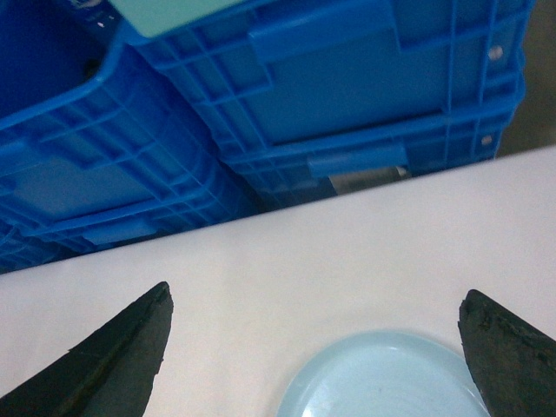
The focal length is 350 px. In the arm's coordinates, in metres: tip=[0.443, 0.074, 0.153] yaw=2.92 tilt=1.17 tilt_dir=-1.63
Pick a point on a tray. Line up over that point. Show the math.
Tray: pixel (381, 382)
Where the gripper would land: (397, 401)
Error right in the image ≈ -0.010 m
Error up in the image ≈ 0.014 m
Image right, in the arm's axes = (cos(yaw), sin(yaw)) = (cos(2.92), sin(2.92)) = (-0.976, 0.220)
Image up, in the arm's axes = (-sin(yaw), cos(yaw)) = (-0.220, -0.976)
Move = error right * image right + error up * image up = -0.010 * (-0.976, 0.220) + 0.014 * (-0.220, -0.976) = (0.007, -0.016) m
Goal = tip + move = (0.443, 0.074) + (0.007, -0.016) = (0.450, 0.058) m
Distance to move = sqrt(0.007^2 + (-0.016)^2) = 0.017 m
Lined up before the move (within 0.02 m)? 0.017 < 0.02, so yes
